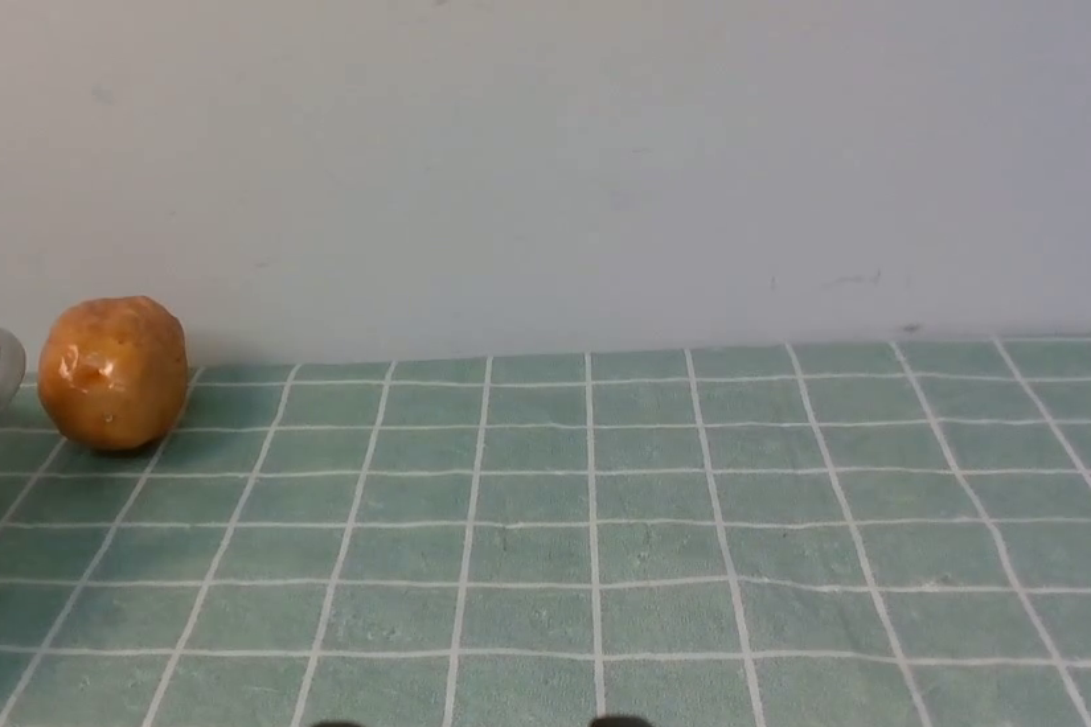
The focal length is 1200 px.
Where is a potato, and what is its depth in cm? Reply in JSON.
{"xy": [111, 361], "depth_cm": 47.6}
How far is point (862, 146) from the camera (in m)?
0.479
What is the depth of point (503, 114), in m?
0.484
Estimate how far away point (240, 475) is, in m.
0.489
